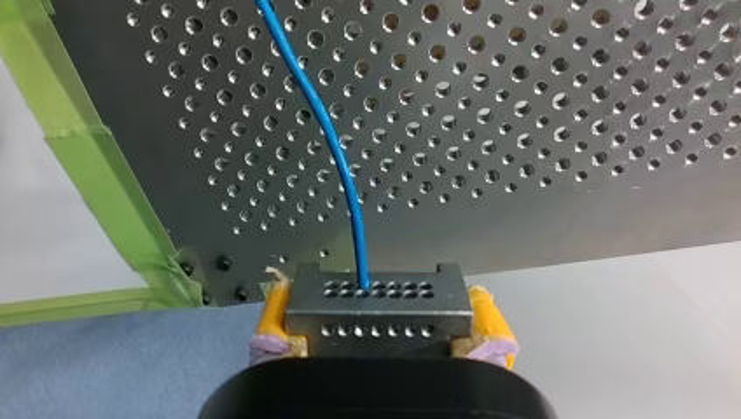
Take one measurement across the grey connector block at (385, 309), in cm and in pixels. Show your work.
Physical span ≈ 3.9 cm
Edge pixels: (287, 309), (470, 309)
Span in pixels = 470 - 287 = 183 px
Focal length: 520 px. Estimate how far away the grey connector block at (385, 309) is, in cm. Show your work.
Depth = focal length * physical span / span in pixels = 520 * 3.9 / 183 = 11.1 cm
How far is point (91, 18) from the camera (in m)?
0.273
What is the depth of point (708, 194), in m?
0.309
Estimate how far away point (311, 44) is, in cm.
27.4
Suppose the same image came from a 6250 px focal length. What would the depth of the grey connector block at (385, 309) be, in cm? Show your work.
Depth = focal length * physical span / span in pixels = 6250 * 3.9 / 183 = 133.2 cm
